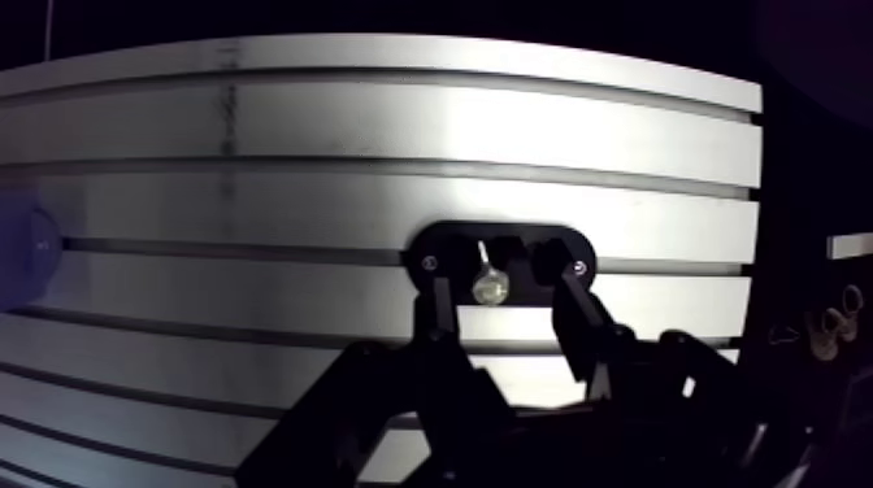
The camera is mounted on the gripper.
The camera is 26.9 cm above the table.
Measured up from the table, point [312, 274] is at 0.0 cm.
